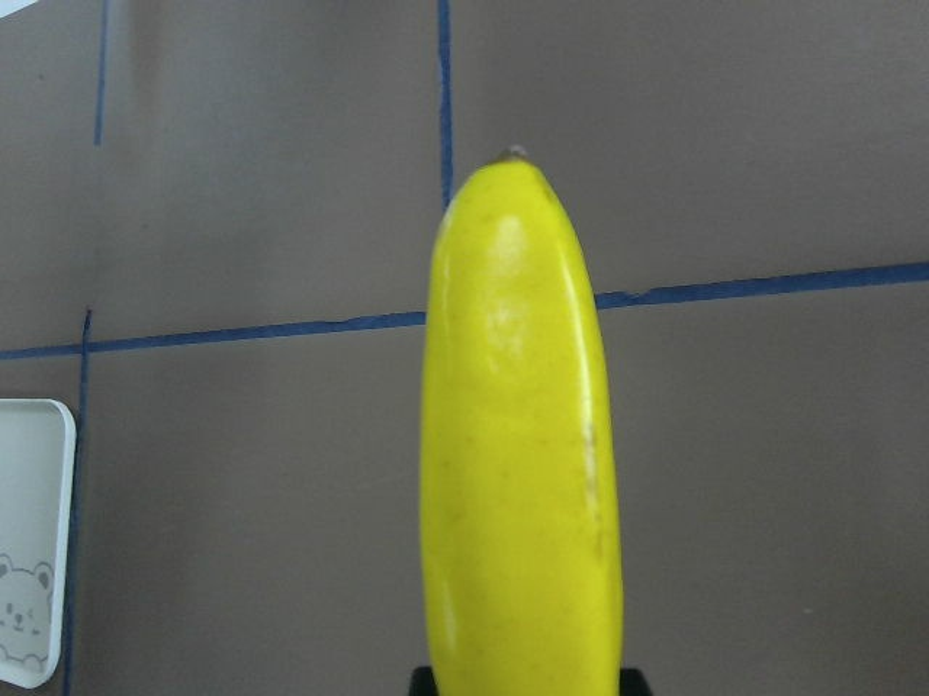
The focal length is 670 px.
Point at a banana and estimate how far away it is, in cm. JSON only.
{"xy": [517, 474], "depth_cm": 12.0}
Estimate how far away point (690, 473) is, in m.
0.40
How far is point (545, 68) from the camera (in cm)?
46.6
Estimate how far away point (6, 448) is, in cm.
68.8
